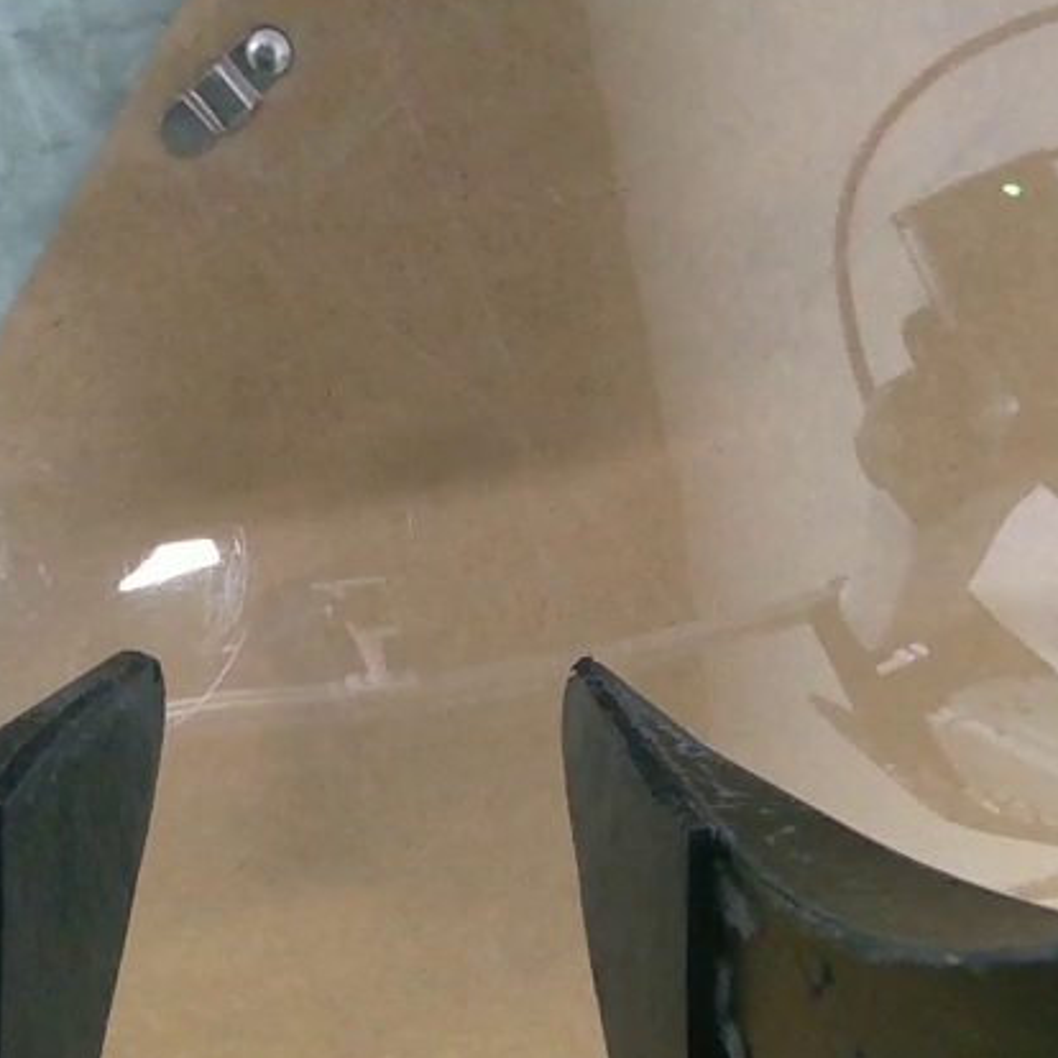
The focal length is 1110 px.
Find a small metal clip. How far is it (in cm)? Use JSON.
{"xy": [221, 98], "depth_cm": 15.8}
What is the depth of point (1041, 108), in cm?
18.2
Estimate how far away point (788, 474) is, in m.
0.200
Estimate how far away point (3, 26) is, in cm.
15.0
